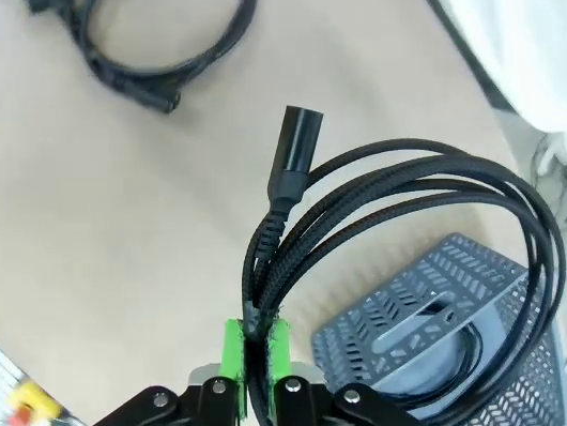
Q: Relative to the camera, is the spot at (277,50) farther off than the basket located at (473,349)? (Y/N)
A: N
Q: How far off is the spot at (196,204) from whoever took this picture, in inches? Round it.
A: 13 inches
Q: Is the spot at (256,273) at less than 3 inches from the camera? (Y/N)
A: N
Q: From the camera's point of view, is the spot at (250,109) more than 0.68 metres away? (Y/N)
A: N
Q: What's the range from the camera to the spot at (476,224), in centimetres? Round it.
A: 38 centimetres
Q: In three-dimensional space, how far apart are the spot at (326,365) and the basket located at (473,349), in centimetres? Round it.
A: 20 centimetres
